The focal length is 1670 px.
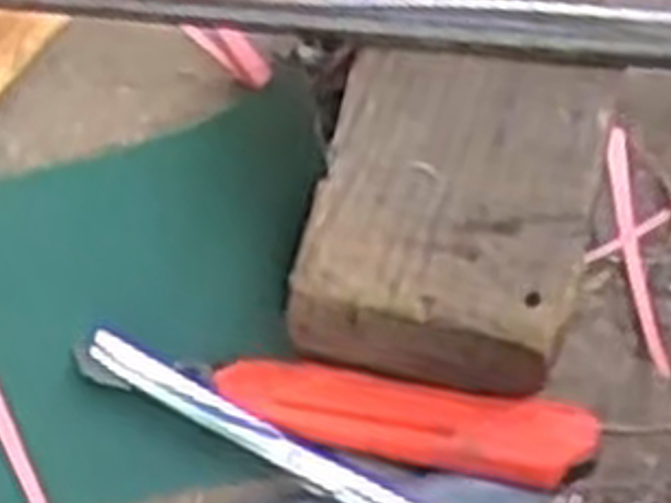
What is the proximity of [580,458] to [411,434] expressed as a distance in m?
0.059

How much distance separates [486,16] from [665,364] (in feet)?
0.482

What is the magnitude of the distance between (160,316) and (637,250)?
0.188m

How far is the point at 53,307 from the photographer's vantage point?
0.635 metres

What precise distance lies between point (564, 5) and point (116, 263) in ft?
0.629

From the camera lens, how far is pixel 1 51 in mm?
673

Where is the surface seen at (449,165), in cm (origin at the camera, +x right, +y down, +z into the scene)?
(4.0, -3.1, 60.5)

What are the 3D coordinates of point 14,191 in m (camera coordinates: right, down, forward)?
(-0.128, -0.024, 0.656)

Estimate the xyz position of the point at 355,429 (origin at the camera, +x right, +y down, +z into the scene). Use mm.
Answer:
(7, 64, 603)

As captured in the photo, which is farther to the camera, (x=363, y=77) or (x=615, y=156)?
(x=615, y=156)

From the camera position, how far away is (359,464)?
60.2 centimetres

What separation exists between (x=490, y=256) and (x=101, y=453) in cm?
15.8

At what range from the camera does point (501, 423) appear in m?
0.603

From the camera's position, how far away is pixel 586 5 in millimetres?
626

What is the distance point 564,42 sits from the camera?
0.623m

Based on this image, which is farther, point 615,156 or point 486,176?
point 615,156

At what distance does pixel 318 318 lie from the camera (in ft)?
1.964

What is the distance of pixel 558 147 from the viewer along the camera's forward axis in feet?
2.003

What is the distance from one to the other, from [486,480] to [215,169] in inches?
6.33

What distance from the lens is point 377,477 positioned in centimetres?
60.0
